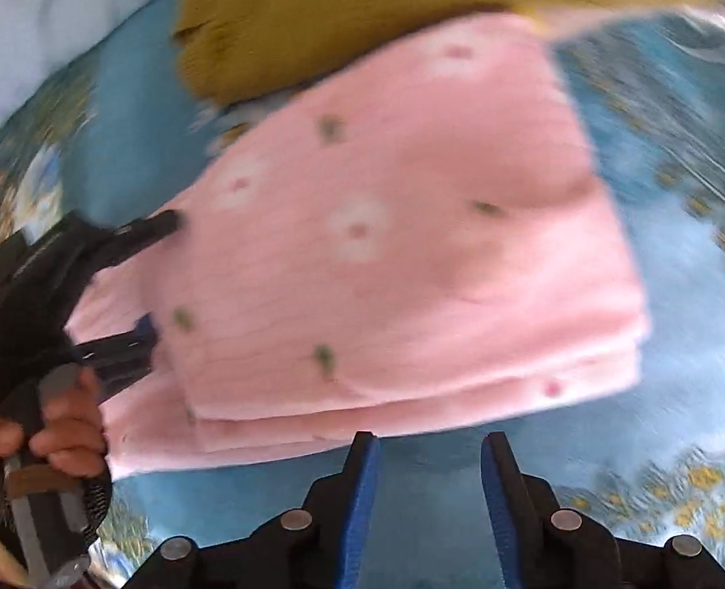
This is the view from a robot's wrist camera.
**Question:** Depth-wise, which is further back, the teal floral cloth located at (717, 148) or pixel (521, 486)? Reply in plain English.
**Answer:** Ranking the teal floral cloth located at (717, 148) and pixel (521, 486) by depth, the farther comes out as the teal floral cloth located at (717, 148).

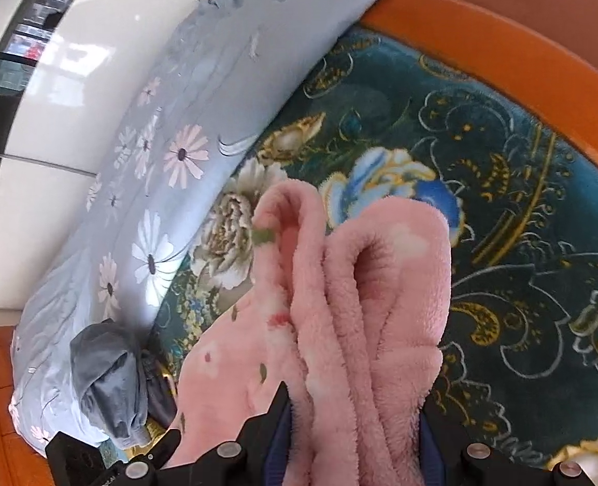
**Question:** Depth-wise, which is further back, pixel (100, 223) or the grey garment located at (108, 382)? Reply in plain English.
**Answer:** Ranking pixel (100, 223) and the grey garment located at (108, 382) by depth, the farther comes out as pixel (100, 223).

